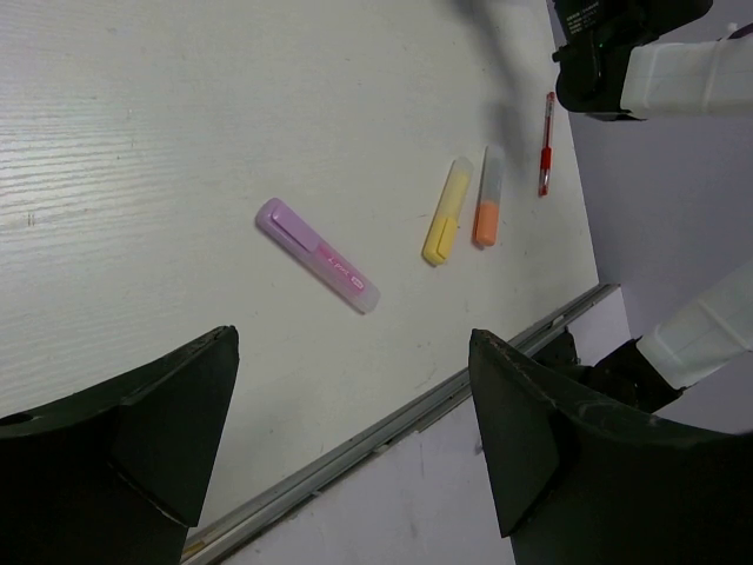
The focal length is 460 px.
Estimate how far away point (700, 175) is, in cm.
59.5
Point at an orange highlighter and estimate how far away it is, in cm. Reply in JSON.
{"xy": [486, 200], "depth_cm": 48.2}
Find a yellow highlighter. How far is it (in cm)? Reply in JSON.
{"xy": [445, 228], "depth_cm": 43.1}
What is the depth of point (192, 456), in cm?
11.3
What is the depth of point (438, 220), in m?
0.435
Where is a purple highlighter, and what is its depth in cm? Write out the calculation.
Location: (319, 254)
Edge pixels: (262, 206), (372, 308)
Span in pixels = sqrt((372 - 262)**2 + (308 - 206)**2) = 150 px
True span ~ 11.8 cm
Distance = focal length * true span / span in pixels = 460 * 11.8 / 150 = 36.2 cm
